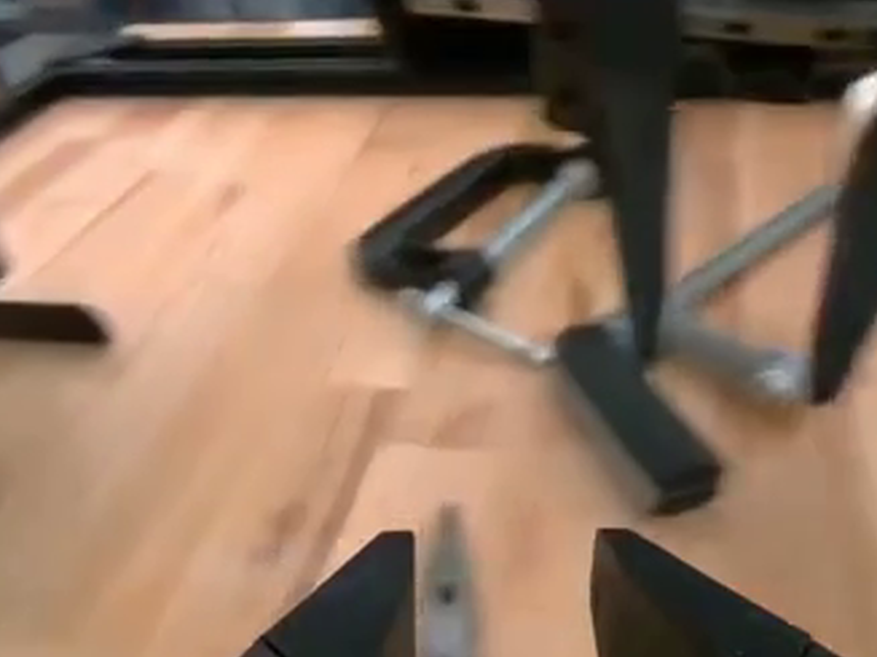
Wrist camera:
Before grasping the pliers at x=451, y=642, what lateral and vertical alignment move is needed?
0.4 cm to the left and 8.7 cm down
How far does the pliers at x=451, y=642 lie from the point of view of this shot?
25.0 cm
